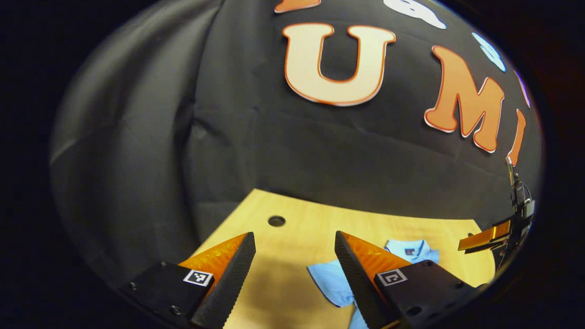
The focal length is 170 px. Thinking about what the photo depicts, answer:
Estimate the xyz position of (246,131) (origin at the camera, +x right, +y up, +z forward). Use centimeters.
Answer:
(-16.9, 13.5, 57.7)

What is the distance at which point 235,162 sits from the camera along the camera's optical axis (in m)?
0.604

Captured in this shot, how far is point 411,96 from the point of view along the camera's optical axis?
0.327 metres

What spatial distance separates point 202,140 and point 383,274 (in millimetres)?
620

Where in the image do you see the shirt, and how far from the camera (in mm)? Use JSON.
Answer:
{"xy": [330, 282], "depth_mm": 276}

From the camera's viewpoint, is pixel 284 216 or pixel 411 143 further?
pixel 284 216

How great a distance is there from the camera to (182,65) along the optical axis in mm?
350

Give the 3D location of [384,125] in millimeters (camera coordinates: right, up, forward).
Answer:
(259, 125, 402)

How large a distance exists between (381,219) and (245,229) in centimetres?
46.9

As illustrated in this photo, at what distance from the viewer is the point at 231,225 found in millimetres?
469

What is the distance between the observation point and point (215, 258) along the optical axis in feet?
0.301

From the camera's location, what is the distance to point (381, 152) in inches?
17.35

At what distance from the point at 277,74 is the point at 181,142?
408mm

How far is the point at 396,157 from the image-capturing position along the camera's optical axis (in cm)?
42.6

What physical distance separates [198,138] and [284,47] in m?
0.463

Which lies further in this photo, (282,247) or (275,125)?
(275,125)

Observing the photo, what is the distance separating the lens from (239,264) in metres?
0.099

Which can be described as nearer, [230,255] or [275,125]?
[230,255]
